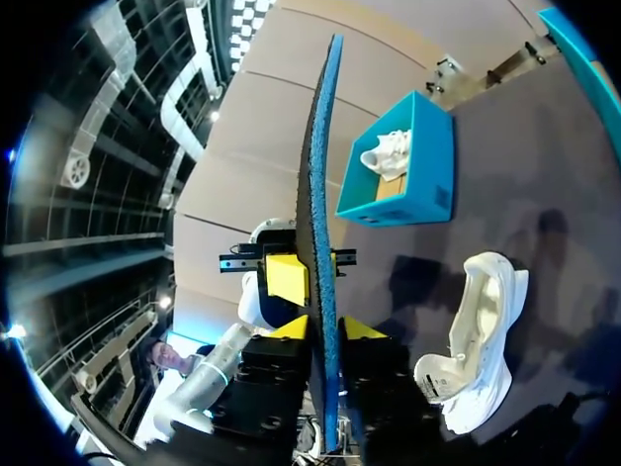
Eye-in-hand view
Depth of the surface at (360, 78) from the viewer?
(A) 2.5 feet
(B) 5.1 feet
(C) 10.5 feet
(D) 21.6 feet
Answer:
B
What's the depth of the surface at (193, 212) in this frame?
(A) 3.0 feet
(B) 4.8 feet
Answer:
B
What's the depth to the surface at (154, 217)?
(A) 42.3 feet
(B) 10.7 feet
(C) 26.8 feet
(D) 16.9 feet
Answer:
D
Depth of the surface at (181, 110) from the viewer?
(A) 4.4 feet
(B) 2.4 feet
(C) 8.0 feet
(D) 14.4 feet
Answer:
D
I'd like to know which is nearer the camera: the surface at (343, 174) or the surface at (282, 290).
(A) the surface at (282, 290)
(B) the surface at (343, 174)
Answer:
A
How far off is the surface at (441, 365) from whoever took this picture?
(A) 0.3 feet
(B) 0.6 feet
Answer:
B
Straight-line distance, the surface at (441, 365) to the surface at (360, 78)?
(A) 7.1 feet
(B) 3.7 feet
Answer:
A
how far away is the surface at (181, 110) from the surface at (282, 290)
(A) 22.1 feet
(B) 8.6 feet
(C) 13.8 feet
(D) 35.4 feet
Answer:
A
